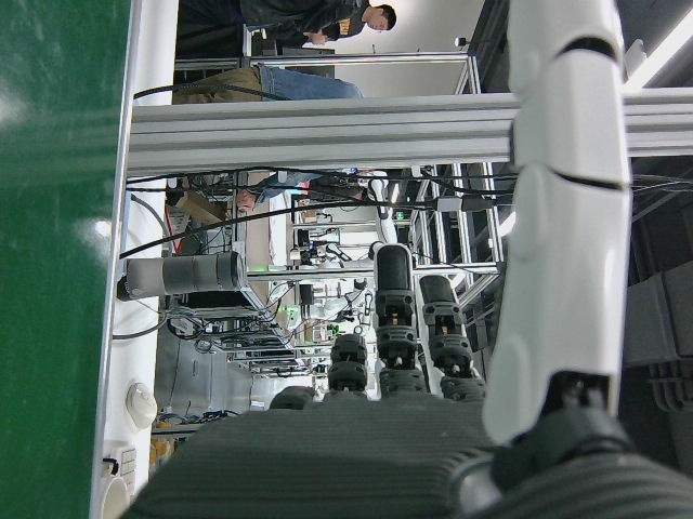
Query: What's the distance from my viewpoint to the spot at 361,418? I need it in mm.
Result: Approximately 99mm.
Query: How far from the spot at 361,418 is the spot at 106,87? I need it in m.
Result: Approximately 0.275m.
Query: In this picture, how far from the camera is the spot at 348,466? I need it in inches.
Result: Approximately 3.3in.
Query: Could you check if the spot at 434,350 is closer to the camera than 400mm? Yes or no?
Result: Yes.
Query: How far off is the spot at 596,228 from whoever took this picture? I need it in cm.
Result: Approximately 6.6cm.
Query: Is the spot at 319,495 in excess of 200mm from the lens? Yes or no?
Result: No.
